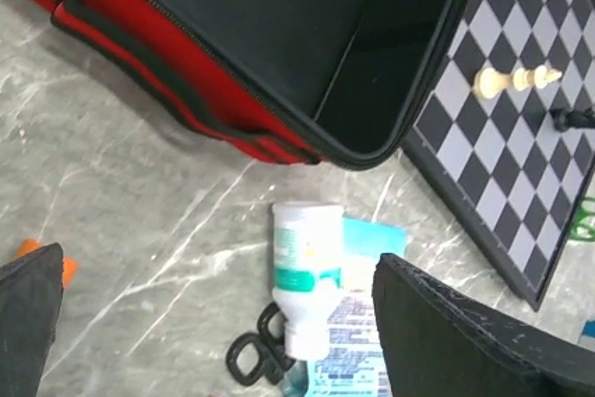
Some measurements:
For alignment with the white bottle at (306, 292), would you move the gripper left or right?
Right!
